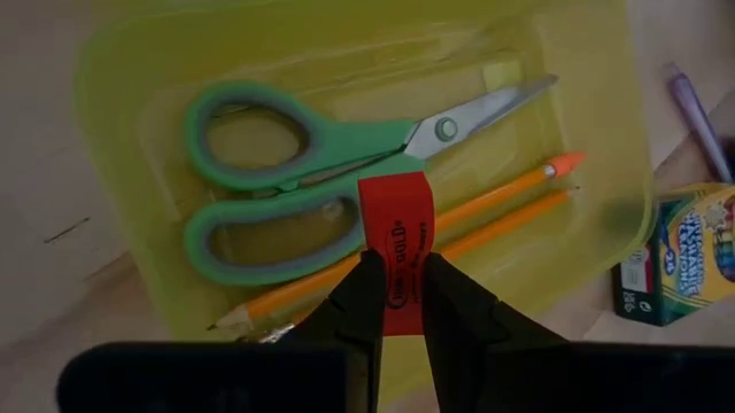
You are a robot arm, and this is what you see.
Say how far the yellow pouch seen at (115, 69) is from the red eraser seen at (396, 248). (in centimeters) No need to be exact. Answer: Around 11 centimeters.
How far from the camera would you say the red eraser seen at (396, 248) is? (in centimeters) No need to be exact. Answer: Roughly 10 centimeters from the viewpoint.
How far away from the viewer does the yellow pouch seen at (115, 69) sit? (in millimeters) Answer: It's about 123 millimeters away.
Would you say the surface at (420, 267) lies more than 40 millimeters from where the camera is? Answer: yep
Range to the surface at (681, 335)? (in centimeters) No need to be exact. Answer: Its depth is about 27 centimeters.
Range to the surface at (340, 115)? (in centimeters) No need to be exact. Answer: Its depth is about 15 centimeters.
